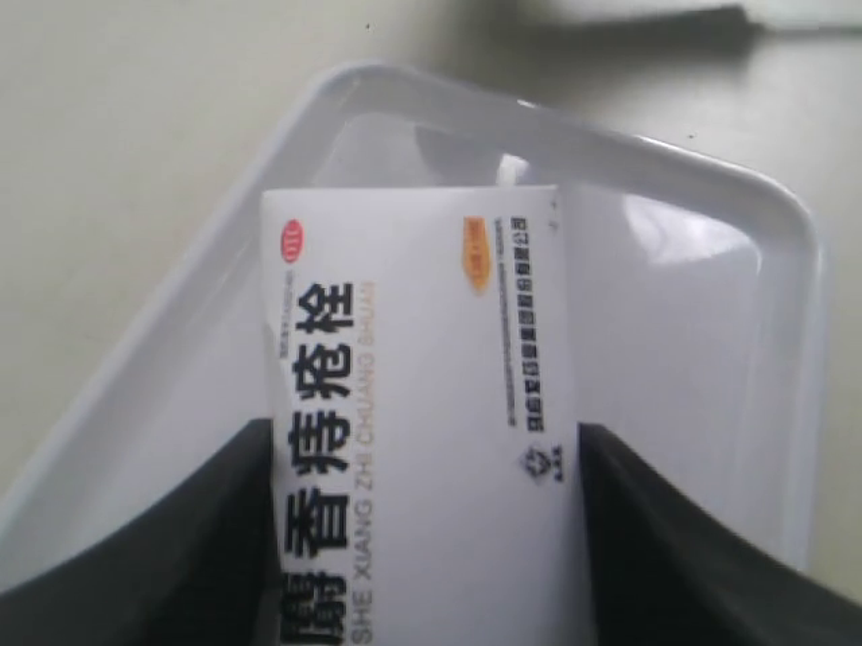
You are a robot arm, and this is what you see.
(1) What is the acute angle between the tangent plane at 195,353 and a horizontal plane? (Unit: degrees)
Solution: about 2 degrees
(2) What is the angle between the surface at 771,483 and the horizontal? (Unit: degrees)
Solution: about 18 degrees
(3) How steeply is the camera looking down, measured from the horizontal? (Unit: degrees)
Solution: about 62 degrees
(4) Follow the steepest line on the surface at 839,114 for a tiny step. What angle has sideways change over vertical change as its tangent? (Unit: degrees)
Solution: about 90 degrees
